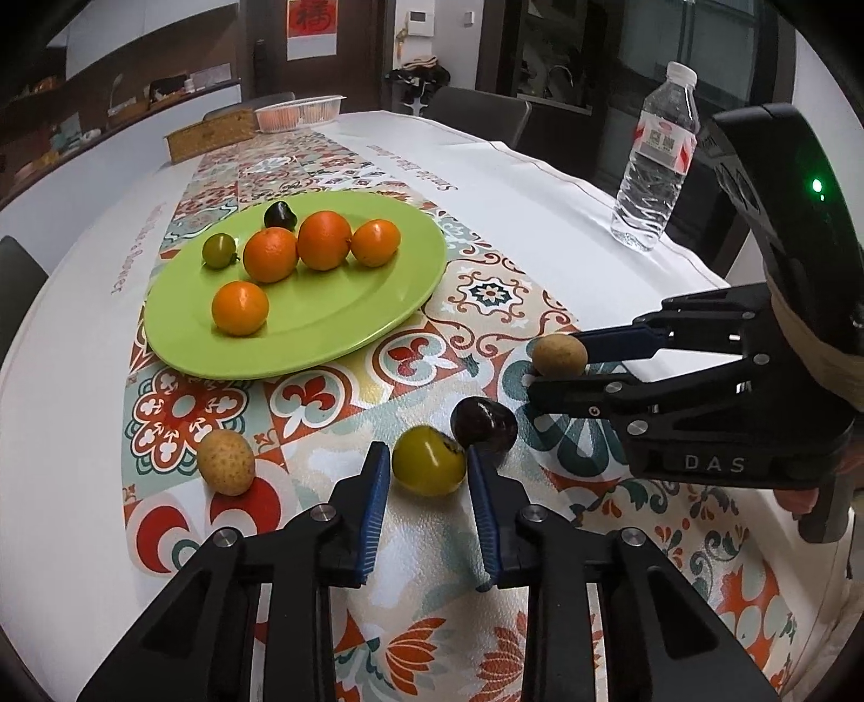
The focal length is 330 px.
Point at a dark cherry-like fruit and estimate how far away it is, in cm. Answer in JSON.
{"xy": [481, 427], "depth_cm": 12.0}
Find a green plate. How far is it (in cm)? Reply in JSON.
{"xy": [335, 319], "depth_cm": 17.1}
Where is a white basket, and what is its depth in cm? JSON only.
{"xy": [300, 111], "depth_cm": 62.8}
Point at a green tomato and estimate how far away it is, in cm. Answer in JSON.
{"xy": [218, 250], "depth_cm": 20.1}
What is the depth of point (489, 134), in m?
0.57
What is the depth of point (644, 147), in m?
0.22
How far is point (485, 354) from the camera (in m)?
0.18
